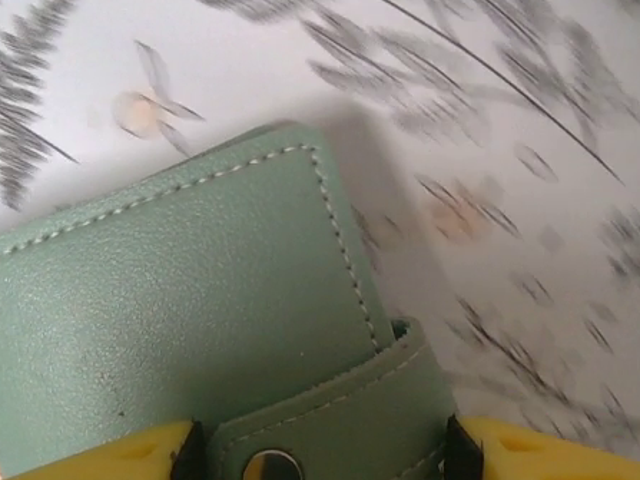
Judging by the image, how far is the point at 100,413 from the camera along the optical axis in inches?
3.70

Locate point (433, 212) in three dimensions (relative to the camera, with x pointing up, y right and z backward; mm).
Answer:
(5, 21, -105)

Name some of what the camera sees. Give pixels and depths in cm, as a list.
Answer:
- card holder [159,304]: 9.2 cm

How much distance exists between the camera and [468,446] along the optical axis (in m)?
0.080

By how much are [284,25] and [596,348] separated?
0.084m

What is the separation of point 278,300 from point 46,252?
3.9 centimetres

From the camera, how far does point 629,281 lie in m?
0.102

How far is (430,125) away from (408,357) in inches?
1.68

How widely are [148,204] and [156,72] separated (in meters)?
0.032

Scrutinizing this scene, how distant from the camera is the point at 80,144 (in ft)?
0.361

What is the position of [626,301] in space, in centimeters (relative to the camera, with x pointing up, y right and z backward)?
(-1.1, 5.7, -10.3)

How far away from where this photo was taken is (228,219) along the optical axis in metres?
0.090

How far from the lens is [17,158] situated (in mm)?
111

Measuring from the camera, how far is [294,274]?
3.56 inches

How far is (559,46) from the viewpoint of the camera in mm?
100
